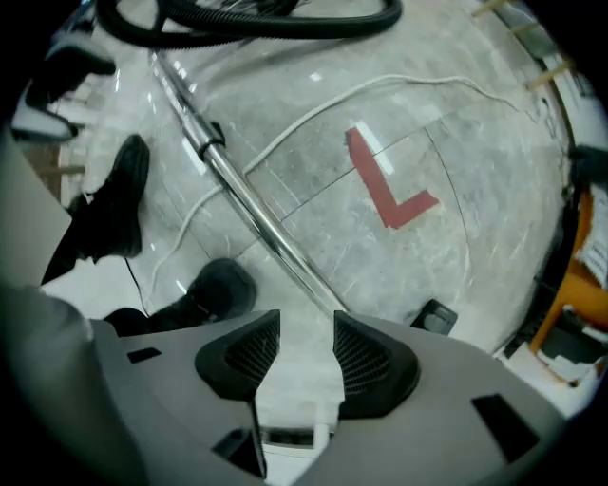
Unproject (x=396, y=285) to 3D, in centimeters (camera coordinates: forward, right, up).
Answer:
(20.9, 15.1, -7.1)

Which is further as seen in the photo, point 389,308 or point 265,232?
point 389,308

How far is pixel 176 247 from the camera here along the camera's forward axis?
0.210m

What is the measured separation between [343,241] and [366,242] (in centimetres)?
3.3

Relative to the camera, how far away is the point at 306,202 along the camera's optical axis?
0.606 feet

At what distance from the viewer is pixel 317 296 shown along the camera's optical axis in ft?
0.695

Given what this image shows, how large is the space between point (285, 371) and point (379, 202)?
0.420m

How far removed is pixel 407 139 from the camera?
0.494 feet

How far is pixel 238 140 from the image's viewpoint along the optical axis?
166 millimetres

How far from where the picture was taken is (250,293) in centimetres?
21.0

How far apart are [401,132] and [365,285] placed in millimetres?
233

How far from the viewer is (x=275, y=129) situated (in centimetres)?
16.0

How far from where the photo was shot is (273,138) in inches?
6.45

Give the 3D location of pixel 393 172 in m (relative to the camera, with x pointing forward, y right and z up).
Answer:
(0.166, 0.120, 0.096)

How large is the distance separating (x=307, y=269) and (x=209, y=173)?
0.204 meters

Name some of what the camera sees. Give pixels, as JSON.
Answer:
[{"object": "thin white cord", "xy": [284, 132]}]

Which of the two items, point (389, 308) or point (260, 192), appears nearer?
point (260, 192)
